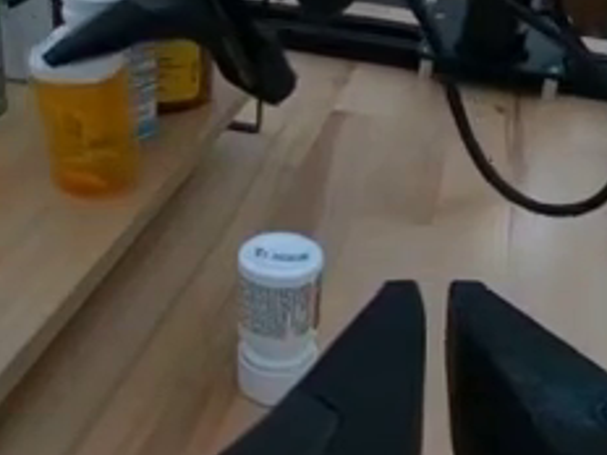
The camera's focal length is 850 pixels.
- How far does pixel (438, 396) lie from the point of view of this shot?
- 379 mm
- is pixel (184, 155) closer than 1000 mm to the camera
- Yes
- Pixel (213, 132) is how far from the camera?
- 507 mm
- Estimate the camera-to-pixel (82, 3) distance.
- 419 mm
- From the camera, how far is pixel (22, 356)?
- 327 mm
